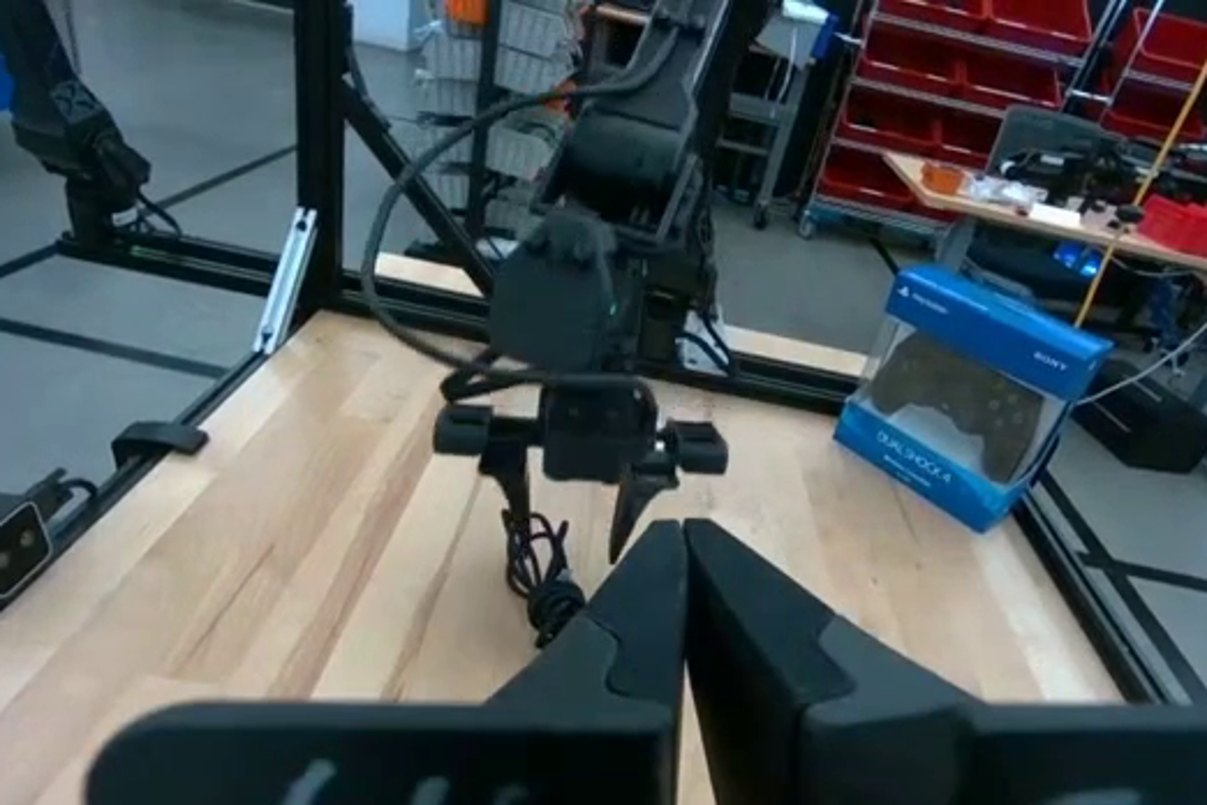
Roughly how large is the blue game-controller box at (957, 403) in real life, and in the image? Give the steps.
True size ≈ 19.0 cm
Edges: (915, 488), (1010, 298)
Size in the image = √((1010 - 915)² + (488 - 298)²) = 212 px
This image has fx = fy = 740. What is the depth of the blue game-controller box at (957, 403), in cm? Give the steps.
Depth = focal length · true size / size in the image = 740 · 19.0 / 212 = 66.3 cm
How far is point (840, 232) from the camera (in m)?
4.477
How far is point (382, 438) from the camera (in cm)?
62.2
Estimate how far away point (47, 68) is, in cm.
68.3
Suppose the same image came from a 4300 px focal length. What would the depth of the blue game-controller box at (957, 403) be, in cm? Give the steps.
Depth = focal length · true size / size in the image = 4300 · 19.0 / 212 = 385.4 cm
